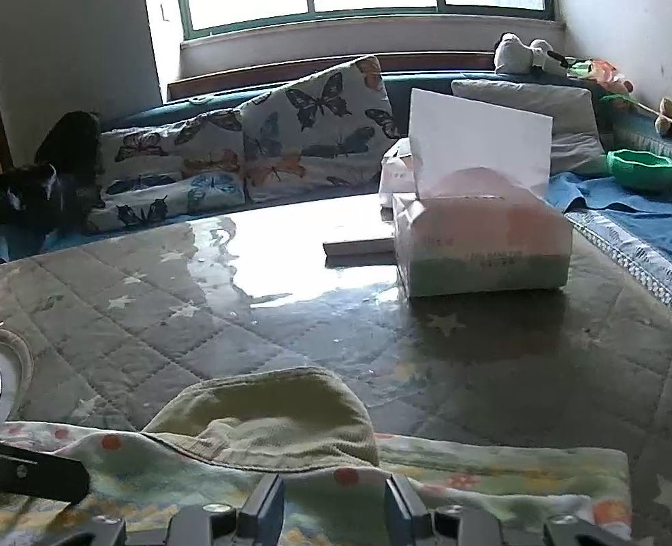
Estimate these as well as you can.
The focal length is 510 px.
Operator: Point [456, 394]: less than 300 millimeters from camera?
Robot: Yep
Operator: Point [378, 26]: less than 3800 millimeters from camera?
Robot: Yep
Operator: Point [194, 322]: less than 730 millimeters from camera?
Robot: Yep
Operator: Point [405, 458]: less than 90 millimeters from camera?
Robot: Nope
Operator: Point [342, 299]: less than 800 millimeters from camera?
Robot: Yep
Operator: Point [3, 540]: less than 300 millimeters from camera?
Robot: Yep
